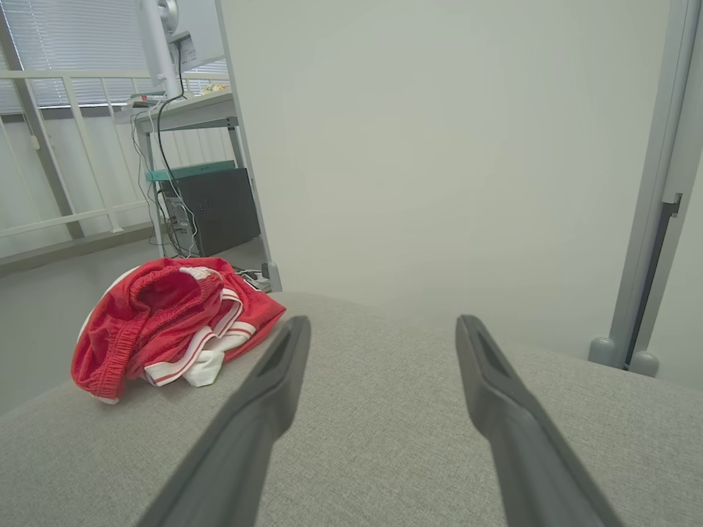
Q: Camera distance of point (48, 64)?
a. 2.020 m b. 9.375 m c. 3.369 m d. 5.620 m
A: a. 2.020 m
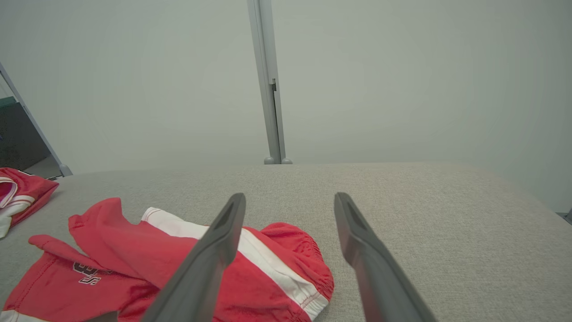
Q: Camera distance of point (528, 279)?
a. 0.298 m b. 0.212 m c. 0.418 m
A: b. 0.212 m
